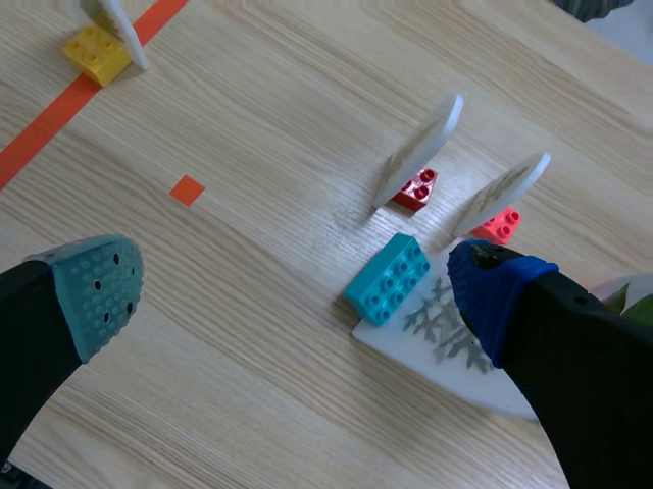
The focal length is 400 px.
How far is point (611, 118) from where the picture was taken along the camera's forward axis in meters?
0.410

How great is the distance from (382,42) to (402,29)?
29 millimetres

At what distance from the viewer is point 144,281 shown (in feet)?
0.952

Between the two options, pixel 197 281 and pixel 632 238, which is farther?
pixel 632 238

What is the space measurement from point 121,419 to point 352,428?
0.160 m

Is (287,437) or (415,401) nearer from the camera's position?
(287,437)

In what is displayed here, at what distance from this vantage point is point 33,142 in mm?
298

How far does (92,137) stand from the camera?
30.8 centimetres

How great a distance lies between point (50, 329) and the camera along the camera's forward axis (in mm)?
82

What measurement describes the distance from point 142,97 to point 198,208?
0.349ft

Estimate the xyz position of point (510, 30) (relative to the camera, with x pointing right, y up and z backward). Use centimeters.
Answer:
(18.7, 22.4, -41.5)

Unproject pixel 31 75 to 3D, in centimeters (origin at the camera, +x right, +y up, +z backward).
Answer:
(-23.8, 13.2, -31.0)

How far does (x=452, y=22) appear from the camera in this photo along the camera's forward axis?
0.403 metres

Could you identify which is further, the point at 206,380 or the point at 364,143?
the point at 364,143

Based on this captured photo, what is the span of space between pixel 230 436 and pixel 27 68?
0.323 m

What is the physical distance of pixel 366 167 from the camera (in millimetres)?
346

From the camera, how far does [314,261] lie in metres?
0.317

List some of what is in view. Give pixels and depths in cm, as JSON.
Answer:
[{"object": "tipped card", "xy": [439, 331], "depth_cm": 26.1}]
